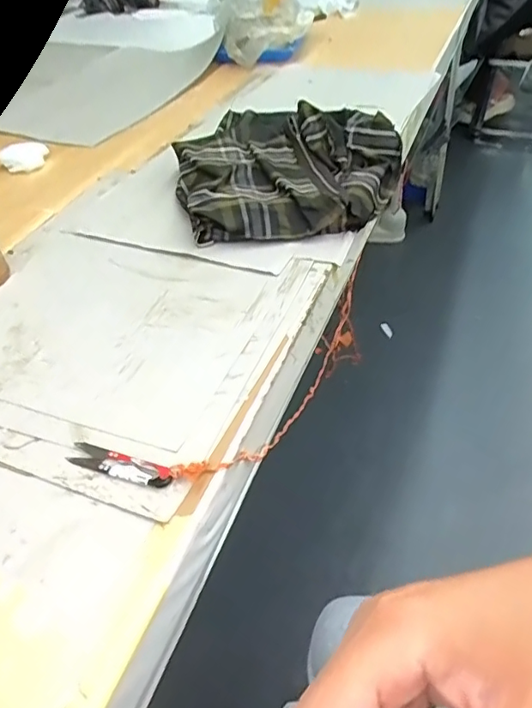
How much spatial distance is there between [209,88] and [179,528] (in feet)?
3.492

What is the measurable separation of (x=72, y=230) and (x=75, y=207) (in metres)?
0.074

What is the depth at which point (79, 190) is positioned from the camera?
889mm

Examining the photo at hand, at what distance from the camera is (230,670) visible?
1127 millimetres

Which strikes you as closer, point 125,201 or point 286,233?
point 286,233

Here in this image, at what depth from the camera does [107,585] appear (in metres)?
0.415

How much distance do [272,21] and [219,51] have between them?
0.448 ft

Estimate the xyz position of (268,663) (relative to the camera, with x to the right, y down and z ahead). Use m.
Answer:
(0.004, 0.618, 1.116)

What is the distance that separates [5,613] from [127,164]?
29.63 inches

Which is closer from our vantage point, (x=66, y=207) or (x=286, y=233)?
(x=286, y=233)

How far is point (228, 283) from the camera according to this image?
0.669 m

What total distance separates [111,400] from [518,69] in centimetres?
216.7

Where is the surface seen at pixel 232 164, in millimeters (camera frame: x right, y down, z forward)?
(-49, -280, 823)

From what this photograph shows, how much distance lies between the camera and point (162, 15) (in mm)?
1607

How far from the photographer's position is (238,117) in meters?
0.937

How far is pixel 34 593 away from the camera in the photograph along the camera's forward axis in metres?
0.413

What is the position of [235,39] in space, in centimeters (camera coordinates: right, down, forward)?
(-6.7, -69.0, 122.2)

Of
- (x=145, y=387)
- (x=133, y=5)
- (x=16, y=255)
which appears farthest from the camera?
(x=133, y=5)

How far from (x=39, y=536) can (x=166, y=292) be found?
1.050ft

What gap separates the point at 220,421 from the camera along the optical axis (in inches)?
20.45

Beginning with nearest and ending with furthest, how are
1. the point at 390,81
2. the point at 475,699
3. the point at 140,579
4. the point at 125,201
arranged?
the point at 475,699, the point at 140,579, the point at 125,201, the point at 390,81

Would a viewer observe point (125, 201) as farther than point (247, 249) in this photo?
Yes

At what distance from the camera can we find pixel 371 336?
1.670 m
